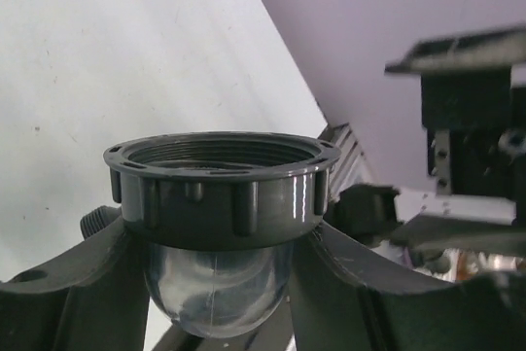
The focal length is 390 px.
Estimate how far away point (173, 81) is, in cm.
50.3
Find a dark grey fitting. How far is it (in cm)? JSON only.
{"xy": [220, 191], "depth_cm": 8.5}
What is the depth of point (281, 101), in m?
0.675
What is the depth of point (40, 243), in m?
0.336
